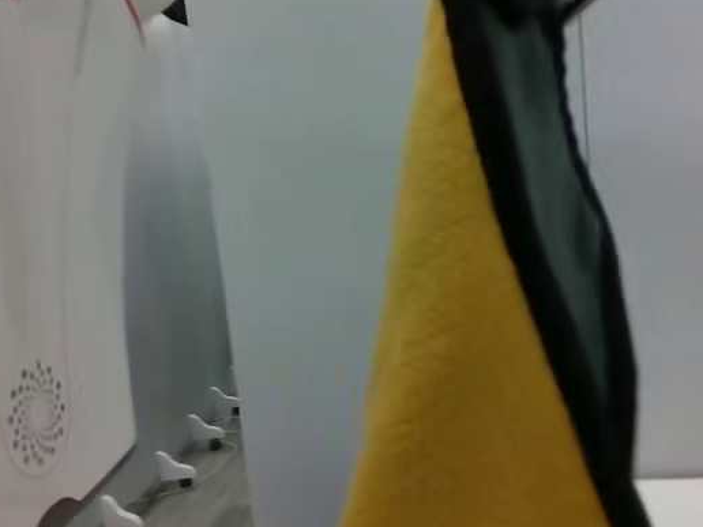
the point at [196, 330] / the point at [66, 160] distance (centimetres): 295.1
the point at [353, 411] / the point at [308, 215] distance (centimetres): 22.5
the point at [278, 149] / the point at [220, 52] distance (centimetres): 11.8
measured depth of the point at [196, 330] (centimetres): 327.2
